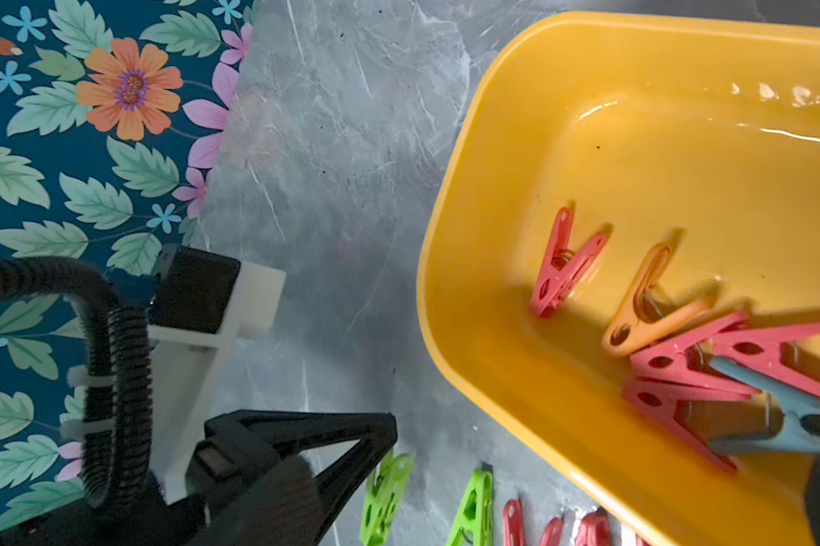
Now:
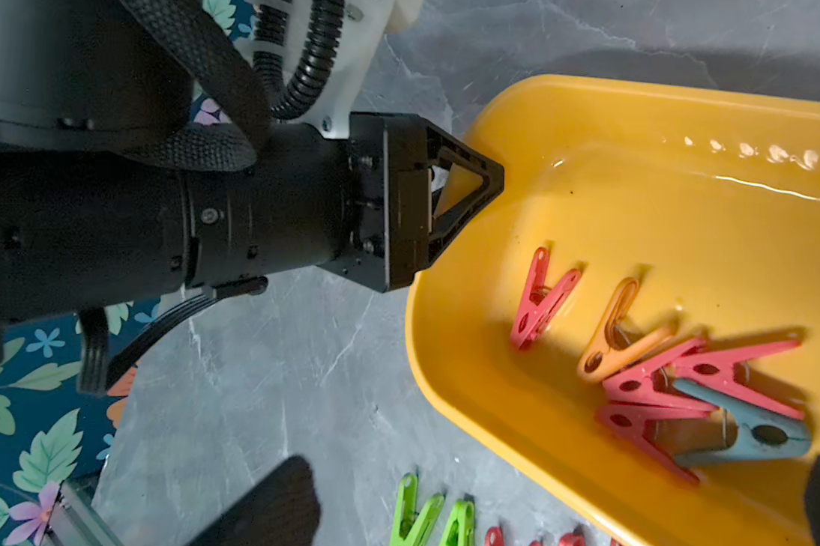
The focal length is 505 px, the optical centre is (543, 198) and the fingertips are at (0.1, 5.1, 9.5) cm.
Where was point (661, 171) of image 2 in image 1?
[700, 122]
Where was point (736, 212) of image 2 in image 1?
[787, 170]
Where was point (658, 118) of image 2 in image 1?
[697, 60]
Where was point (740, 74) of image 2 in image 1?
[796, 9]
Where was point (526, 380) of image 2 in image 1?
[547, 349]
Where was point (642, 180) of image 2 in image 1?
[678, 134]
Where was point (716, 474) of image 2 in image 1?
[756, 464]
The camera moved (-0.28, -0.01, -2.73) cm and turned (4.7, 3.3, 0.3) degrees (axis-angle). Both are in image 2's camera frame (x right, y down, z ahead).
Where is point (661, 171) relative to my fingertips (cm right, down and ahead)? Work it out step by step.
Match in image 1: (700, 122)
Lens distortion: small
Without the rotation = (700, 122) rotated by (-4.7, -3.3, -0.3) degrees = (667, 164)
Disparity in y = 164 - 171 = -7 px, too small to triangulate
Depth ≈ 27.9 cm
Right of the camera = (x - centre x) · depth / focal length = (661 - 543) · 27.9 / 505 = 6.5 cm
Down from the camera = (y - centre y) · depth / focal length = (171 - 198) · 27.9 / 505 = -1.5 cm
From the fingertips = (right, down, depth) - fingertips = (6.5, -1.5, 27.9) - (0.1, 5.1, 9.5) = (6.4, -6.6, 18.4) cm
Between the fingers? no
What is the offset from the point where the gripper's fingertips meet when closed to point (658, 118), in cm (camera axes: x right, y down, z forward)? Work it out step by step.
Match in image 1: (697, 60)
Lens distortion: small, but non-square pixels can throw off triangulation
Depth ≈ 24.2 cm
Right of the camera ≈ 5.5 cm
Down from the camera ≈ -3.6 cm
From the fingertips = (right, down, depth) - fingertips = (5.5, -3.6, 24.2) - (0.1, 5.1, 9.5) = (5.4, -8.7, 14.7) cm
Between the fingers? no
